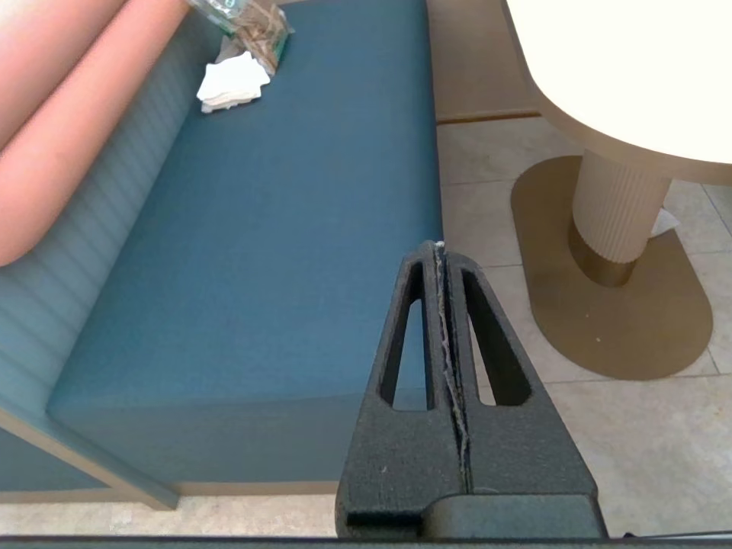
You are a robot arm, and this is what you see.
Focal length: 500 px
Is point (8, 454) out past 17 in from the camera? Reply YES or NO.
YES
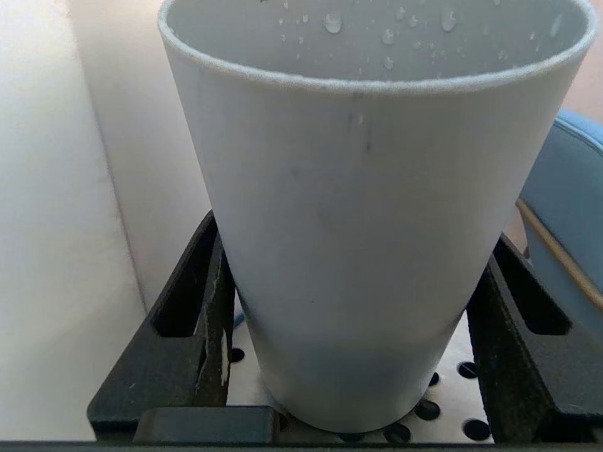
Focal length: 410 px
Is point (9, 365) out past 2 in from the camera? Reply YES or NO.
YES
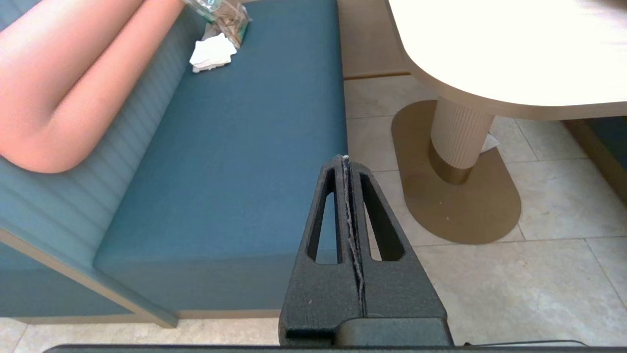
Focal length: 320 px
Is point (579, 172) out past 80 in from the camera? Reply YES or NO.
NO
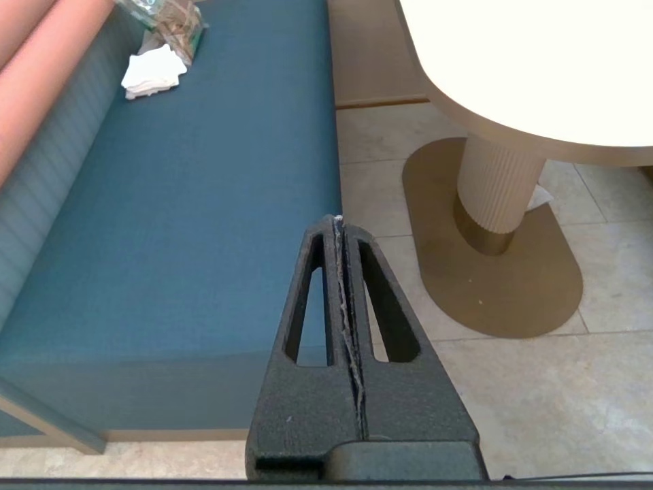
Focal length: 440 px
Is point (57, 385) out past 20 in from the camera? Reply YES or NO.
YES
